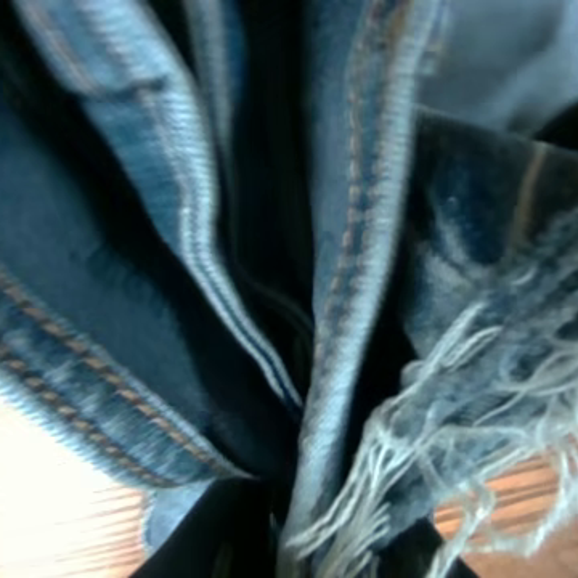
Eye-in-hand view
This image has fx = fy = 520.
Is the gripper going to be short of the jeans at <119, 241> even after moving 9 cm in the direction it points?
Yes
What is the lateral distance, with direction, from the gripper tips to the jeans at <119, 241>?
9 cm left
